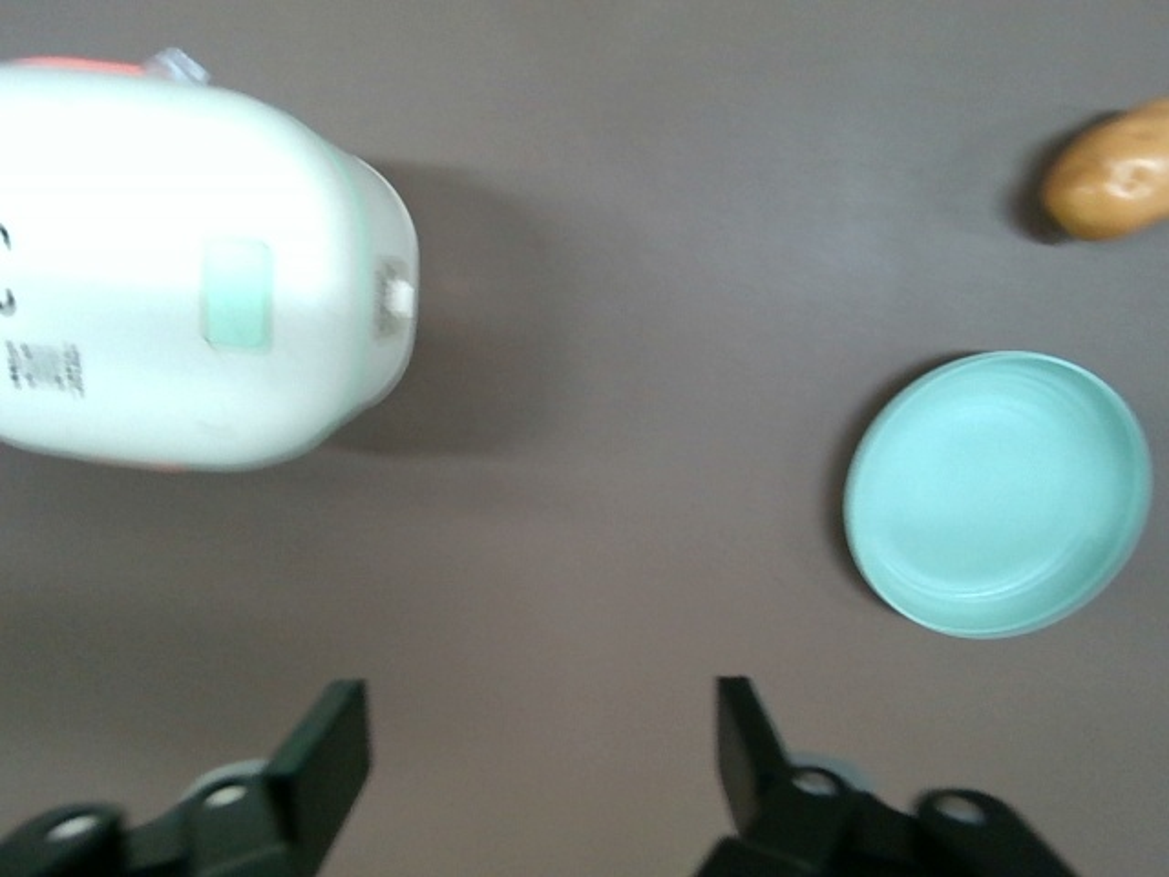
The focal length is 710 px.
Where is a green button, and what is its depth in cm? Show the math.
Pixel: (238, 264)
Edge pixels: (238, 238), (238, 348)
Size in the image = 348 - 238 = 110 px
Actual size ≈ 4.4 cm
Distance from the camera = focal length × actual size / size in the image = 710 × 4.4 / 110 = 28.4 cm
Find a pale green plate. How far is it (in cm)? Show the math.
Pixel: (1000, 479)
Edge pixels: (896, 607), (1098, 380)
Size in the image = √((1098 - 896)² + (607 - 380)²) = 304 px
Actual size ≈ 19.8 cm
Distance from the camera = focal length × actual size / size in the image = 710 × 19.8 / 304 = 46.2 cm
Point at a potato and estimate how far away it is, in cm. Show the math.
Pixel: (1105, 190)
Edge pixels: (1105, 123), (1105, 238)
Size in the image = 238 - 123 = 115 px
Actual size ≈ 6.6 cm
Distance from the camera = focal length × actual size / size in the image = 710 × 6.6 / 115 = 40.7 cm
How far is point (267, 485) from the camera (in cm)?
49.0
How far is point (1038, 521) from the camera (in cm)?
48.7
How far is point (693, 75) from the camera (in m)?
0.43
